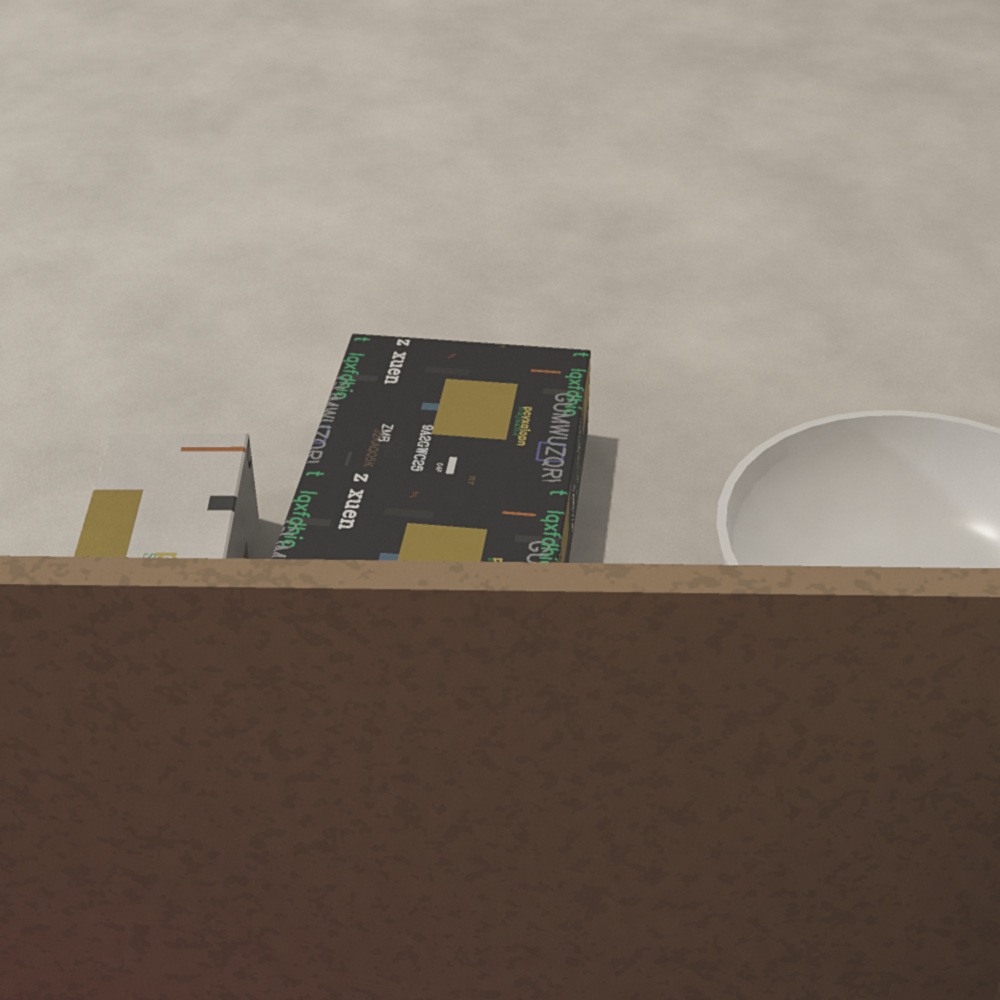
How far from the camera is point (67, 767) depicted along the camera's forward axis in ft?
0.823

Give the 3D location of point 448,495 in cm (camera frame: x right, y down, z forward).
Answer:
(-1.6, -0.1, 53.3)

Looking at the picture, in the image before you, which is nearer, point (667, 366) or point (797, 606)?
point (797, 606)

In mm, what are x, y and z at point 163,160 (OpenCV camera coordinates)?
(-160, -161, 792)

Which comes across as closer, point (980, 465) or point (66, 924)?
point (66, 924)

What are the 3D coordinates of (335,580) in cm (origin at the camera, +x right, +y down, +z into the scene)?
(-2.2, 1.1, 22.8)

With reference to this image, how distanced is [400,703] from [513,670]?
0.018 metres

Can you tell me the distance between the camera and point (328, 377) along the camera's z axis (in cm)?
65.1

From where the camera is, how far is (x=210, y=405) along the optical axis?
63.7 centimetres

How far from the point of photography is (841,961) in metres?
0.277

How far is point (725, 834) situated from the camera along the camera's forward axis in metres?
0.257

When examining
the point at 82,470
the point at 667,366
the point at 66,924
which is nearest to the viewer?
the point at 66,924

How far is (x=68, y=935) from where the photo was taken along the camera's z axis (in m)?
0.277

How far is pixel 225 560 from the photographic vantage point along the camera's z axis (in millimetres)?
232

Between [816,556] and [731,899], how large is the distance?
30.5 cm

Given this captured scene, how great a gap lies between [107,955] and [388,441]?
11.52 inches

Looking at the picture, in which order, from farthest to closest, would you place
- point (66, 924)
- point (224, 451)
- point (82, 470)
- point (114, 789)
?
point (82, 470)
point (224, 451)
point (66, 924)
point (114, 789)

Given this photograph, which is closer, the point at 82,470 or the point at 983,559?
the point at 983,559

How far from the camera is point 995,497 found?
568mm

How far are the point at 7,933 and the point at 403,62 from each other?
0.672 meters

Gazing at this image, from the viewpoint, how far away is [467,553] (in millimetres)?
511

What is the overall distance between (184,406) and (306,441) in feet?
0.175

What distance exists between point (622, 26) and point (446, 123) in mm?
149
